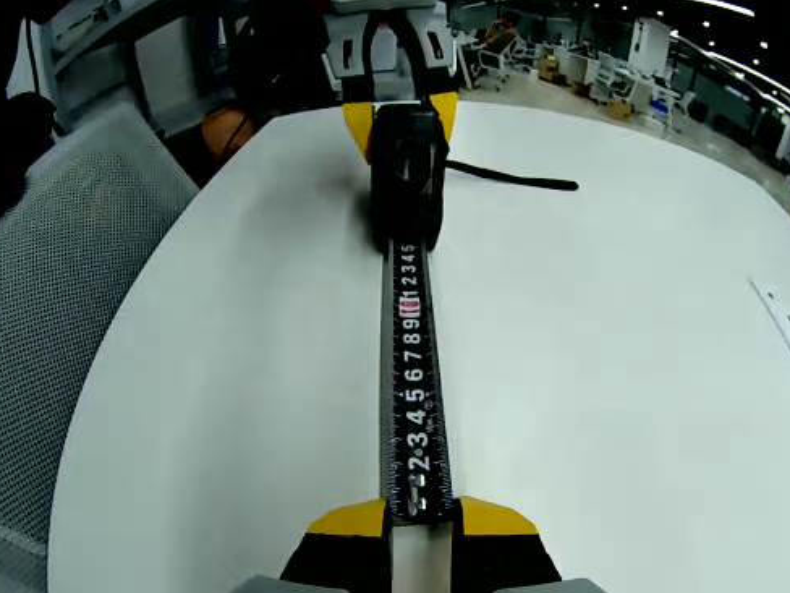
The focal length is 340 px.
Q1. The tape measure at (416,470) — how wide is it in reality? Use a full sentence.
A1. To fit around the tape measure at (416,470), the fingers should spread 2.5 cm.

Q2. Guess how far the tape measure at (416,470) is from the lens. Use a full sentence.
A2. Relative to the camera, the tape measure at (416,470) sits at a depth of 12.2 cm.

